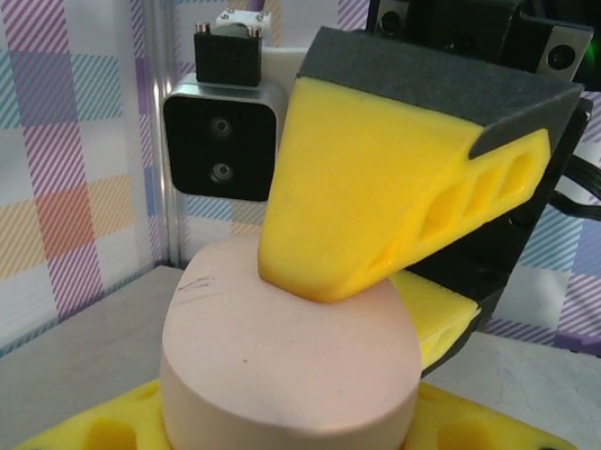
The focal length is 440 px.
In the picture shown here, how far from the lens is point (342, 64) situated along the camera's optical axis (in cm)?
8.3

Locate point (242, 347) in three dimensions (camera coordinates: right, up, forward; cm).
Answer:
(-0.8, -1.8, 6.3)

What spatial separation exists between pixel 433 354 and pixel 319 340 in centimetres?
6.4

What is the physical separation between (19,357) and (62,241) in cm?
16.6

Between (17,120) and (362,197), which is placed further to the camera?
(17,120)

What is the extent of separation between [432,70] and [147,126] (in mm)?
733

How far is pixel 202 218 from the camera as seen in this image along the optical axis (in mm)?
804

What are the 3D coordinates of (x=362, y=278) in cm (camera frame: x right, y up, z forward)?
(1.0, -0.9, 7.1)

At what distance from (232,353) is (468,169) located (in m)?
0.05

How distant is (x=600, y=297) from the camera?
0.61m

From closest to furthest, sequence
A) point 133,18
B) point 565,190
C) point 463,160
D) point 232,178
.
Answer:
point 463,160 → point 232,178 → point 565,190 → point 133,18

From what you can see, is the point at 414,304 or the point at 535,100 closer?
the point at 535,100

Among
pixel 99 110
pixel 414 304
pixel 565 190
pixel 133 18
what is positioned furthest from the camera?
pixel 133 18

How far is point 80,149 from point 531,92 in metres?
0.65

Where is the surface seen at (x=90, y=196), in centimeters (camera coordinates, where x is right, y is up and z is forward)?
(-31.1, 4.2, 64.3)

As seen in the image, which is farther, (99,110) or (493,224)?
(99,110)

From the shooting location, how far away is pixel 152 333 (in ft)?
1.85

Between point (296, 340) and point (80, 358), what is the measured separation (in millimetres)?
532

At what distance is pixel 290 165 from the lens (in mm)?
75

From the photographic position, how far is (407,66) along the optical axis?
8.4 cm

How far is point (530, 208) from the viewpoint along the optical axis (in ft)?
0.42

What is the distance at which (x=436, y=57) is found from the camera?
0.09 meters

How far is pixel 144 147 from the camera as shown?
74.5cm
